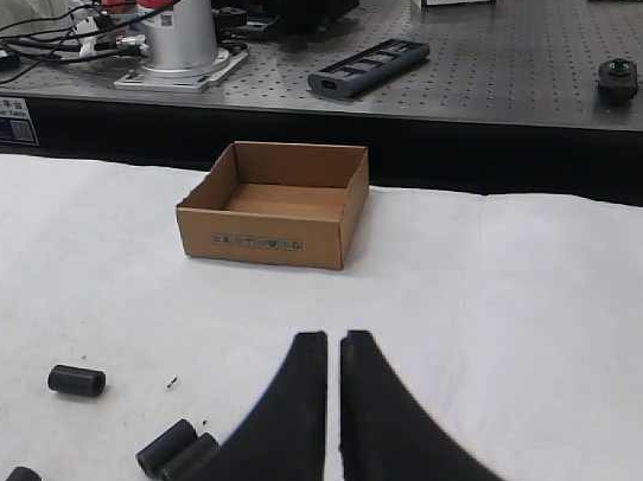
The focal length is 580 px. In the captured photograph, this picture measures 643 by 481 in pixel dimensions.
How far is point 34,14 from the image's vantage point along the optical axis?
282.5 cm

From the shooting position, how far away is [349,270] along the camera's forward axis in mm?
510

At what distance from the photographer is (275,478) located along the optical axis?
0.234 ft

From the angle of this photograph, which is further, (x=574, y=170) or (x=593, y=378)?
(x=574, y=170)

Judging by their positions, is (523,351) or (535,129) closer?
(523,351)

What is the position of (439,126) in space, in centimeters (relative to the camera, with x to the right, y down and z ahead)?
(13.1, -12.7, 63.7)

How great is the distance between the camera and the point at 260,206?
1.986 feet

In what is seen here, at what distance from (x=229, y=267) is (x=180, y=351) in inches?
4.10

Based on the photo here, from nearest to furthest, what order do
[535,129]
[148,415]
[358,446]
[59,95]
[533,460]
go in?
[358,446]
[533,460]
[148,415]
[535,129]
[59,95]

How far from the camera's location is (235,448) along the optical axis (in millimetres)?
78

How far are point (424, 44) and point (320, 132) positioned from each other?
8.99 inches

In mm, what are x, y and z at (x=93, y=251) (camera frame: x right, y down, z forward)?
(-216, 10, 557)

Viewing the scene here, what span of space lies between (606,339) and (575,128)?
26.2cm

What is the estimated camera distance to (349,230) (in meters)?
0.526

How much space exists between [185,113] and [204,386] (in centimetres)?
41.4

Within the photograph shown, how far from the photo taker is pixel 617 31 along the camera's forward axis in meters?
0.863

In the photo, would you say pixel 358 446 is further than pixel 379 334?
No

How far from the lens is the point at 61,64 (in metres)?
0.858

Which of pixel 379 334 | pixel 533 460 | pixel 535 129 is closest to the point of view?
pixel 533 460

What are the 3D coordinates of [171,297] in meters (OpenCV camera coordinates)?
(-0.126, 0.048, 0.494)

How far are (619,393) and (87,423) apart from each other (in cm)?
34.8

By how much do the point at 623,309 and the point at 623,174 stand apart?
220 millimetres

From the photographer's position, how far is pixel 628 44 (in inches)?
31.81
